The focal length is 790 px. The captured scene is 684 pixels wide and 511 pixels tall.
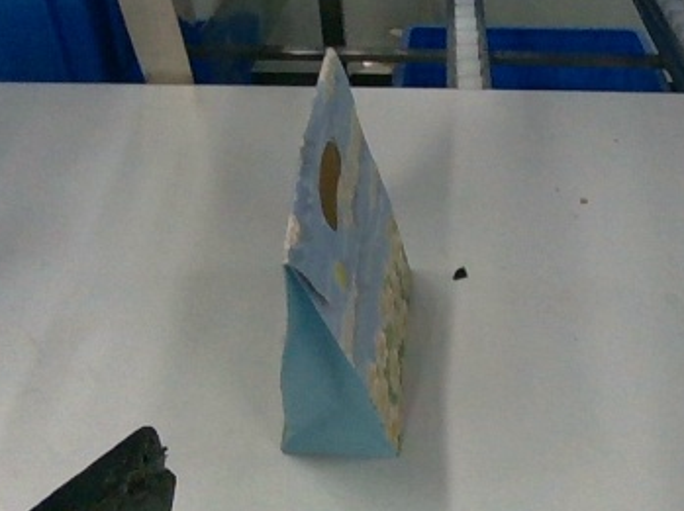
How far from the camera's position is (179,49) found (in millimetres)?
567

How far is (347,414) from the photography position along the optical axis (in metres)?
0.342

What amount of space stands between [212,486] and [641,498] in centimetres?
20.3

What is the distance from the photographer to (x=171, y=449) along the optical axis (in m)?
0.395

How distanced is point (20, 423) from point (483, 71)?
49.2 centimetres

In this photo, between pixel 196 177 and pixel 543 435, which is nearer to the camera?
pixel 543 435

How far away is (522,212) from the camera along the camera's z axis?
1.570ft

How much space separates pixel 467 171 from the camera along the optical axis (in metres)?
0.506

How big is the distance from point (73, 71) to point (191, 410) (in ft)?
1.221

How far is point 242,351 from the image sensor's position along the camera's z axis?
1.410ft

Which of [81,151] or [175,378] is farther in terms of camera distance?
[81,151]

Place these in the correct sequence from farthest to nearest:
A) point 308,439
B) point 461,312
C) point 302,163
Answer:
point 461,312 > point 308,439 > point 302,163

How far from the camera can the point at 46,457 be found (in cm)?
40.0

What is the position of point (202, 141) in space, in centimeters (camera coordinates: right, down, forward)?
(-9.2, -7.7, 54.7)

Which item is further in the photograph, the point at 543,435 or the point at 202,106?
the point at 202,106

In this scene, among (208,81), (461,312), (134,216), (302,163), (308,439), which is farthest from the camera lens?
(208,81)

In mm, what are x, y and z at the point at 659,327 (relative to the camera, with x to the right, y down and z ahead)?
(175, 40, 415)

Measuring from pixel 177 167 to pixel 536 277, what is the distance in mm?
247

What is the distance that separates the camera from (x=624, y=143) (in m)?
0.513

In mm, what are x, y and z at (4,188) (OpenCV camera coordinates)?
(-216, -43, 533)

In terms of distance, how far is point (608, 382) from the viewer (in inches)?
15.56

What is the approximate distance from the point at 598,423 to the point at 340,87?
20.7cm

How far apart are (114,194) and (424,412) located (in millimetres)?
255
